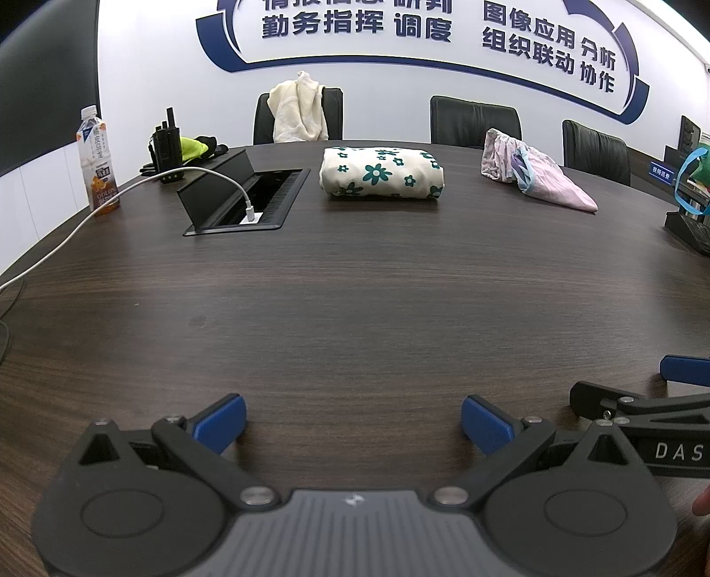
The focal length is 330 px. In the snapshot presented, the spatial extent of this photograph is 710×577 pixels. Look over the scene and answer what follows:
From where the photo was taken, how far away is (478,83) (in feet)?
6.372

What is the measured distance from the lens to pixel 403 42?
1.770 m

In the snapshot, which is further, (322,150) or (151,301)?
(322,150)

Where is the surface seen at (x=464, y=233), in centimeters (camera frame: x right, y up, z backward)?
(11.7, 9.3, -33.3)

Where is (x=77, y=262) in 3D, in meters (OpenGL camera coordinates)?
(-0.351, 0.074, -0.301)

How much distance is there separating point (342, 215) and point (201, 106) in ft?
8.536

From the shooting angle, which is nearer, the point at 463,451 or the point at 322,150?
the point at 463,451

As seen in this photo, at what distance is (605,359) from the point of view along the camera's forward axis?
0.600 ft

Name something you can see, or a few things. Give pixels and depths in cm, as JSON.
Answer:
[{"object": "pink garment", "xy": [537, 179], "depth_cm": 46.3}, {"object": "bottle", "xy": [97, 161], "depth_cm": 40.3}, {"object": "dark wood-grain table", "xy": [355, 302], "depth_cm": 23.0}, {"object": "folded floral cloth", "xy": [381, 177], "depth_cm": 38.2}]

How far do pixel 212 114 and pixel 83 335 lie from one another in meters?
2.670

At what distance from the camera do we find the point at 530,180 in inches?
18.49

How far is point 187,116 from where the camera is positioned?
2055 millimetres

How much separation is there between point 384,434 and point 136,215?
1.633 ft

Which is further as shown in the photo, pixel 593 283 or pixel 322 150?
pixel 322 150

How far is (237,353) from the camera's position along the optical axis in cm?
18.8

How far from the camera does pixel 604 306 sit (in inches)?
9.21

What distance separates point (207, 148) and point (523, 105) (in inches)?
100.43

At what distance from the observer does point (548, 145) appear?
7.220ft
